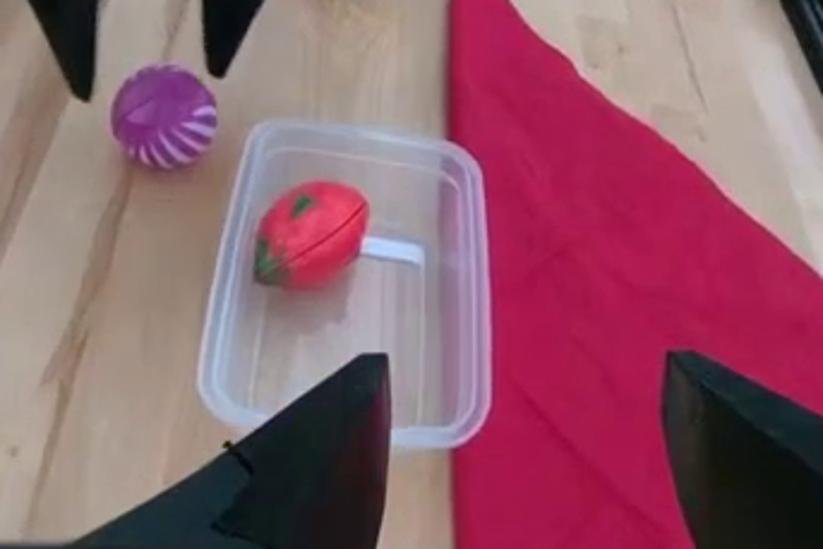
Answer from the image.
Looking at the large red fruit at 310,233 and the red cloth at 641,272, the one lying closer to the gripper's fingertips is the large red fruit.
The horizontal direction the ball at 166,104 must move in the image to reach the large red fruit at 310,233 is right.
The vertical direction in the picture that takes the ball to the red cloth at 641,272 is down.
